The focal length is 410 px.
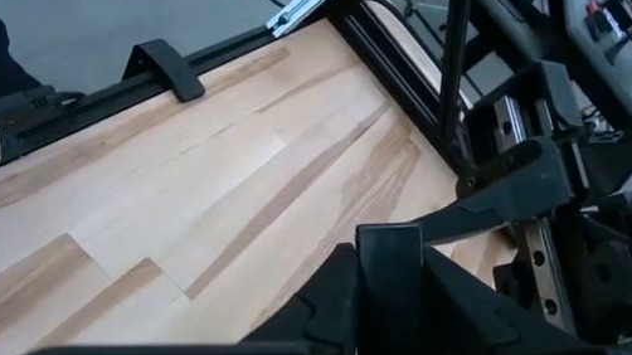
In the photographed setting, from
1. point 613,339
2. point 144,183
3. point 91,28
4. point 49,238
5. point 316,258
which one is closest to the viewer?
point 613,339

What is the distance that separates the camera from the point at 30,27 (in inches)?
48.19

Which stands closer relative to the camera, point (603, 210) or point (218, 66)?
point (603, 210)

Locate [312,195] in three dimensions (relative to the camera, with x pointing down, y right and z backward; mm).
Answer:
(18, -2, -398)

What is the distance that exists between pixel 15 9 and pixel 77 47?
0.165 m

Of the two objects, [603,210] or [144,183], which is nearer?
[603,210]

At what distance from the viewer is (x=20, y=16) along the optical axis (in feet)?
4.012

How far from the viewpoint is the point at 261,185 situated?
0.370 metres

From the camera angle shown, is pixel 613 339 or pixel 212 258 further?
pixel 212 258

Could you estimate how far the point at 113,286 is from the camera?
27.1 centimetres

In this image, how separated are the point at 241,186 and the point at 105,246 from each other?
0.115 metres

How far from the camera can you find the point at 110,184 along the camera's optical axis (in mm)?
300

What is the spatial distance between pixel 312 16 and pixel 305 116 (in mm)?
159

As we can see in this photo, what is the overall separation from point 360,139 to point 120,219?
0.273 meters

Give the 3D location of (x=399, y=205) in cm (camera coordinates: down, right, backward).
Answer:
(3.2, 9.6, -46.2)

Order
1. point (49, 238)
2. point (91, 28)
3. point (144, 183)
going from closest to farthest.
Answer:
point (49, 238) → point (144, 183) → point (91, 28)

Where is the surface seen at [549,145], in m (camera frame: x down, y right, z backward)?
(-0.012, 0.087, -0.146)

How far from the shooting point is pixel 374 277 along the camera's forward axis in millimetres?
91

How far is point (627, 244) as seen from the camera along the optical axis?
141mm

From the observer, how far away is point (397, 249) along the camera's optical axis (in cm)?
9.2

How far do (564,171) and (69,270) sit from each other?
277 mm

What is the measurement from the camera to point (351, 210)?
418 millimetres
